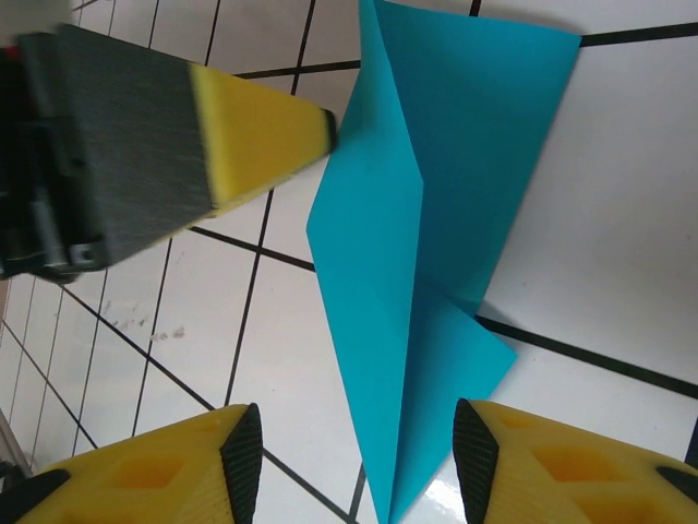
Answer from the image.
How far should you strafe to line up with the teal paper @ <456, 97>? Answer in cm. No need to be exact. Answer in JSON. Use signs: + is right.
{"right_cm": 4}
How far ahead of your fingertips is the teal paper @ <456, 97>, counting only the way the gripper faces? Answer in cm. No need to be exact. Answer in JSON.
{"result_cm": 10}
Going by the picture from the wrist, should the gripper shift up or shift down to point at the teal paper @ <456, 97>? Answer in JSON.
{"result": "up"}
